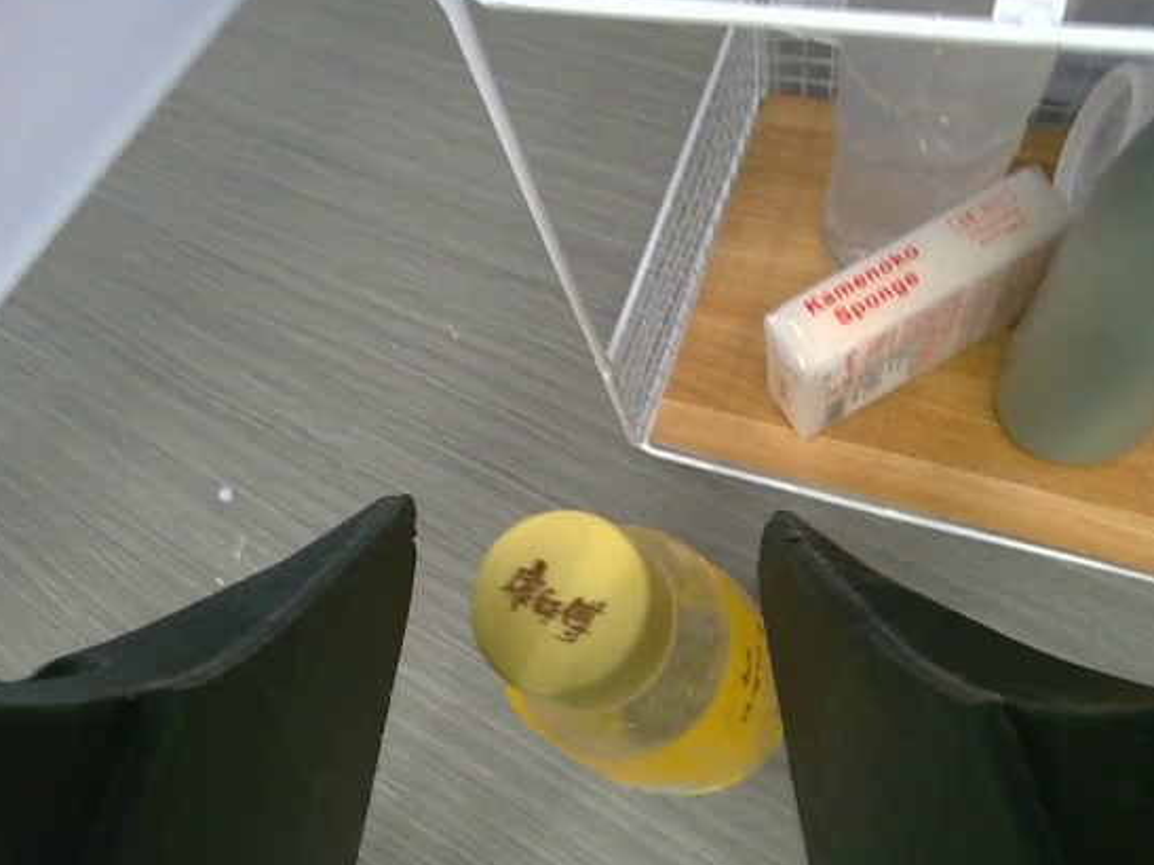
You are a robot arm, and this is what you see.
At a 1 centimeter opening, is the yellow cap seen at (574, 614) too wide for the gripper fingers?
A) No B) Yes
B

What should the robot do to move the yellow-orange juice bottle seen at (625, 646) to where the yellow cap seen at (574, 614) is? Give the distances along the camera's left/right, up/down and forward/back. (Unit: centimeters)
left 0.8 centimeters, up 0.4 centimeters, forward 0.2 centimeters

